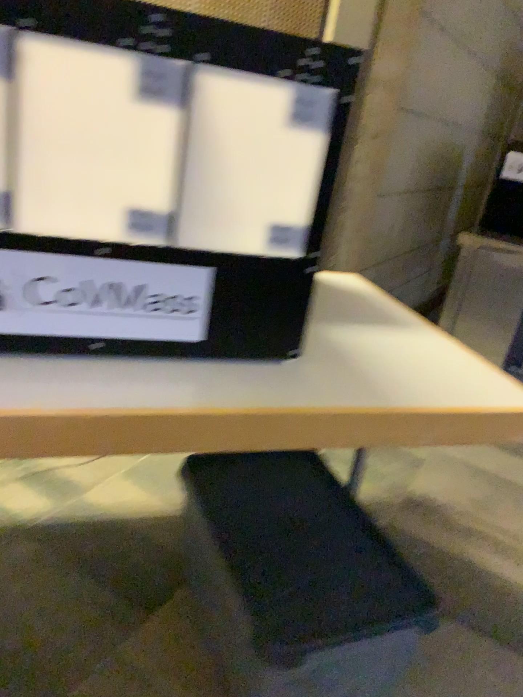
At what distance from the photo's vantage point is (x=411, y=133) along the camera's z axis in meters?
2.95

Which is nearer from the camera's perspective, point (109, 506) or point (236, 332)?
point (236, 332)

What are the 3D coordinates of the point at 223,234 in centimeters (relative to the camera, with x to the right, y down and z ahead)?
(-6, -17, 93)

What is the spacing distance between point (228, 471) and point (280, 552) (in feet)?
0.96

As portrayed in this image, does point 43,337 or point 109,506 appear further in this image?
point 109,506

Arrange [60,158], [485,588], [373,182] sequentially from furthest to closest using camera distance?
[373,182]
[485,588]
[60,158]

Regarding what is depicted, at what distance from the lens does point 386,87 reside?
2096mm

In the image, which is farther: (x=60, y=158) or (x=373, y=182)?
(x=373, y=182)

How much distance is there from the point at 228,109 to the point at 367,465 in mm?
1631

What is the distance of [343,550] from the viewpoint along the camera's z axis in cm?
123

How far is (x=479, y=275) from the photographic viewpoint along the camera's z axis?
9.16ft

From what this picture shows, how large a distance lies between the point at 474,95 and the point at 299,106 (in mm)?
3615

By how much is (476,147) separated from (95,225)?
4331mm

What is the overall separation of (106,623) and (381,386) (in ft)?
2.86

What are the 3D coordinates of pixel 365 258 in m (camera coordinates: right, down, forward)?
(0.48, -0.38, 2.65)

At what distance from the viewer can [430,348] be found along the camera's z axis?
4.17 ft

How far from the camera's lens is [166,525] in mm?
1684

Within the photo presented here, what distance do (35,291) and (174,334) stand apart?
23cm

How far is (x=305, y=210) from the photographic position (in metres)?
0.95

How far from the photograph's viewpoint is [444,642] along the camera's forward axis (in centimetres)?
146

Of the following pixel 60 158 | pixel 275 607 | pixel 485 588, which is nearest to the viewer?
pixel 60 158

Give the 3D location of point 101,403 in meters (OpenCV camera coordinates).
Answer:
(-0.23, 0.09, 0.81)

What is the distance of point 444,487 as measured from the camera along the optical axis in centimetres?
213
